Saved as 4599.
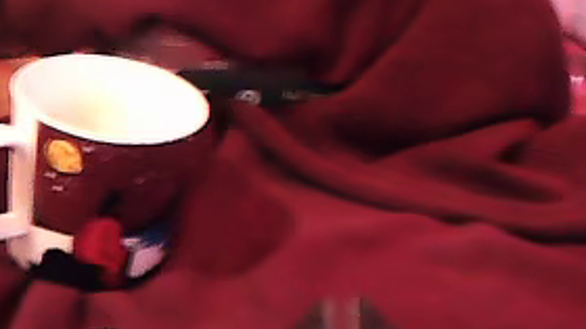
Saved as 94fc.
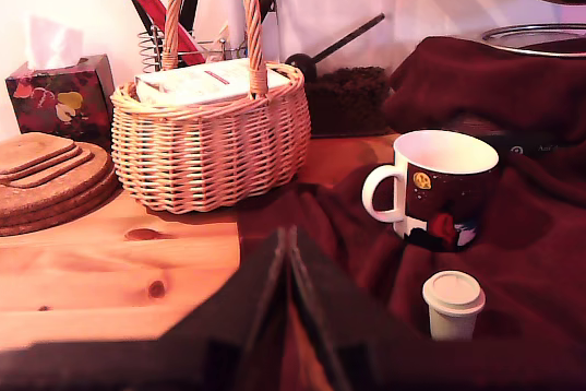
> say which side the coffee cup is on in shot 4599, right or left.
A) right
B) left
B
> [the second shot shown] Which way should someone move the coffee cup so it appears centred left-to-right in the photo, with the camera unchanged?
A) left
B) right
A
